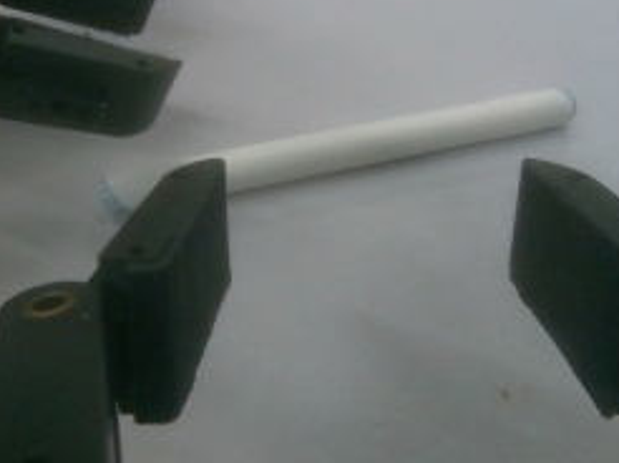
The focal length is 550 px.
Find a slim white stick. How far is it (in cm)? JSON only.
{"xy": [267, 164], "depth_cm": 16.0}
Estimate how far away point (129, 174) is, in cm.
15.7
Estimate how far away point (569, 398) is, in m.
0.126
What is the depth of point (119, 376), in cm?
6.8
